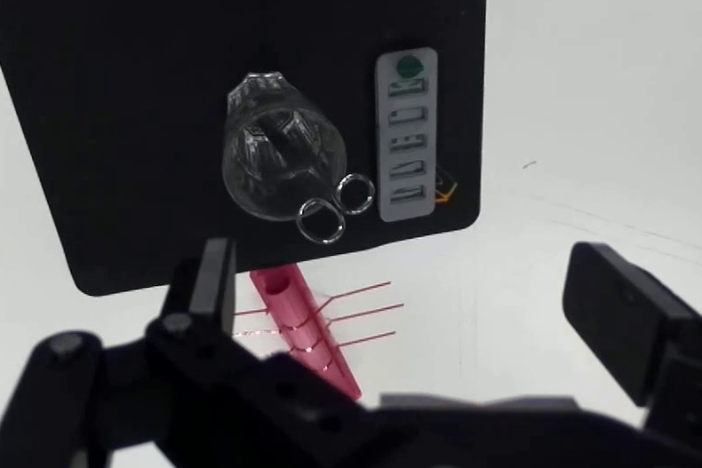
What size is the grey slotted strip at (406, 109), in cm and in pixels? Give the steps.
Real size ≈ 14.9 cm
Endpoints: (406, 50), (406, 219)
Size in pixels = 219 − 50 = 169 px
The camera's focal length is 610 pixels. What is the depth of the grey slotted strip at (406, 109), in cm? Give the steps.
Depth = focal length × real size / size in pixels = 610 × 14.9 / 169 = 53.8 cm
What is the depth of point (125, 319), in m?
0.559
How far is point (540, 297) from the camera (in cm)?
61.6
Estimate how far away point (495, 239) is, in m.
0.576
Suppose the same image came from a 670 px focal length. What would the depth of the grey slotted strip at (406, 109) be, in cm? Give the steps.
Depth = focal length × real size / size in pixels = 670 × 14.9 / 169 = 59.1 cm
